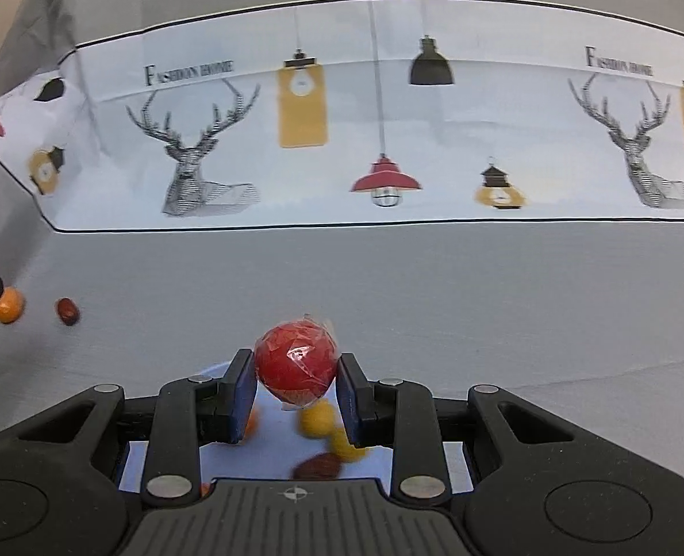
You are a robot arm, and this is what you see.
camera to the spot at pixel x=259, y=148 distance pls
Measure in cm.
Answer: 51.8 cm
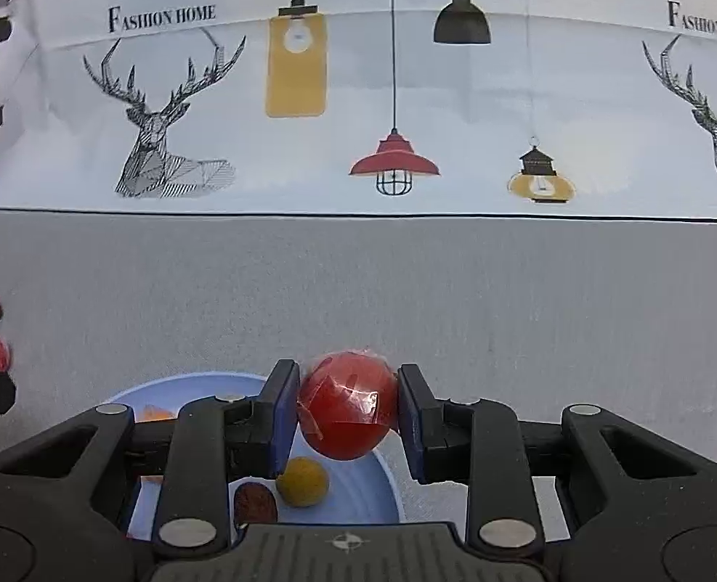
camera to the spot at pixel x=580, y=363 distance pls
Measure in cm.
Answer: 32.5 cm
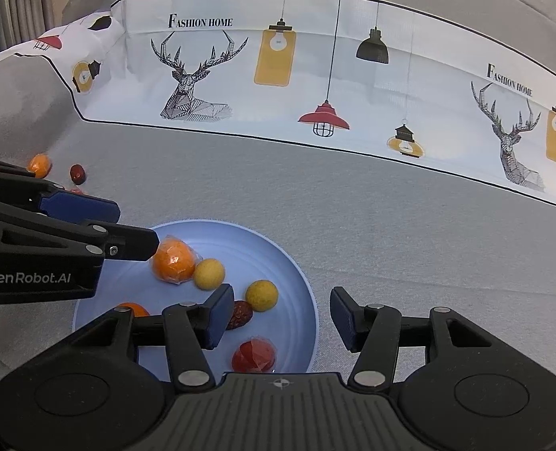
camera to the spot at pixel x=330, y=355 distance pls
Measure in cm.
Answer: 22.0 cm
